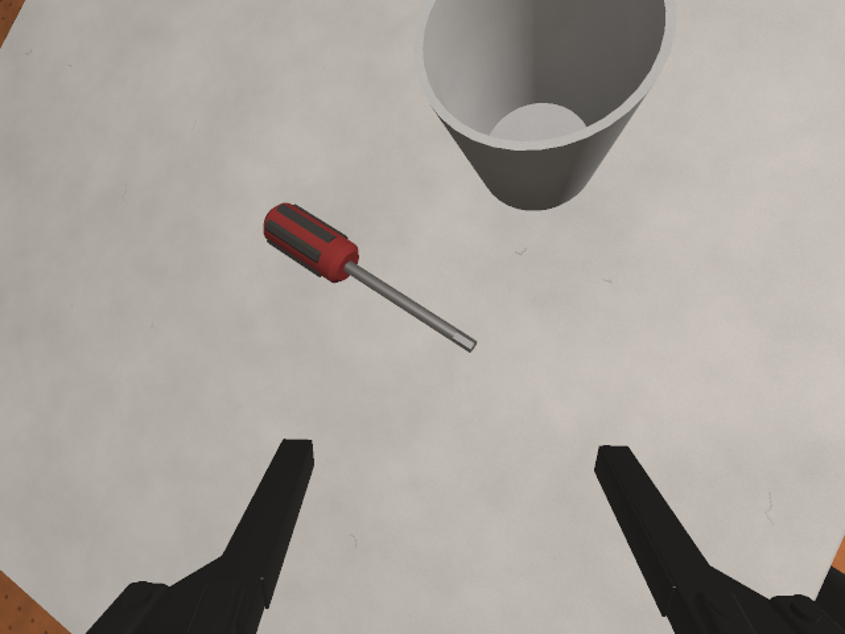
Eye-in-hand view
From the current fingertip position, the cup is reached by moving 4.4 centimetres right, 10.1 centimetres up and 13.7 centimetres forward.
The lateral offset of the screwdriver from the gripper fingertips is 4.9 centimetres left.
From where the picture was taken, the screwdriver is about 22.3 centimetres away.
Lining the jaws up with the spot at (470, 300) requires a translation of 1.3 centimetres right and 0.6 centimetres up.
